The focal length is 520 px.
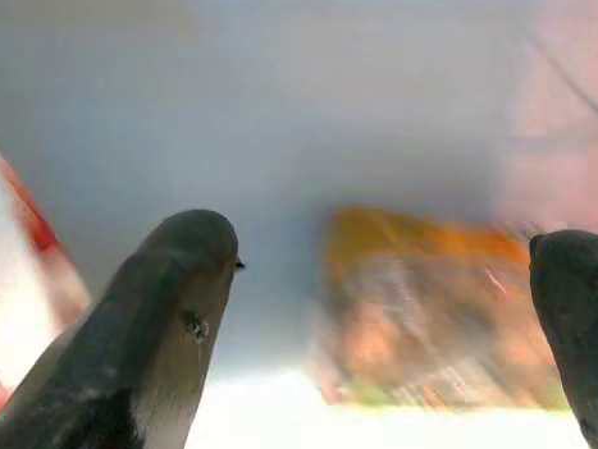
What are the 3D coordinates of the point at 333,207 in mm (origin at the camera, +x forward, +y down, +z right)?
(282, -9, 19)

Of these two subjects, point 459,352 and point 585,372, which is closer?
point 585,372

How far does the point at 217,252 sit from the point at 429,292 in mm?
166

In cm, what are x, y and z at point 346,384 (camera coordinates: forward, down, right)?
(21.6, 6.6, 2.0)

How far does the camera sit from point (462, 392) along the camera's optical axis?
20.3 centimetres

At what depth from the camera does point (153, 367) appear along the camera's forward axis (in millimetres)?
63

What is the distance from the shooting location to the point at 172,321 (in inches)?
2.68

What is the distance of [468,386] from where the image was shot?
204 millimetres

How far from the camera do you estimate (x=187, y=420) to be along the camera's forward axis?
80 mm

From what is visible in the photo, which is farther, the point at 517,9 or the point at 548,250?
the point at 517,9

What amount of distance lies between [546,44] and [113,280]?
0.263 m

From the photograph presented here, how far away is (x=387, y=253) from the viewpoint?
0.844 feet

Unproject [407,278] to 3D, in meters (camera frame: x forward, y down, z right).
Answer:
(0.240, 0.025, 0.051)

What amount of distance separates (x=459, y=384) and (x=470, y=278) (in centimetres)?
5.6

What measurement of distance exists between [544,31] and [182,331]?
26.1cm

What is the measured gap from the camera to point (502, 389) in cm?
20.4

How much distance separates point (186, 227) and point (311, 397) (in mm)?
163

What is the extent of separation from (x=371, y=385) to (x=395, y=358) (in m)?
0.014

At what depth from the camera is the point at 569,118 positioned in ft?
0.900

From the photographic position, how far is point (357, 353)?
220 millimetres
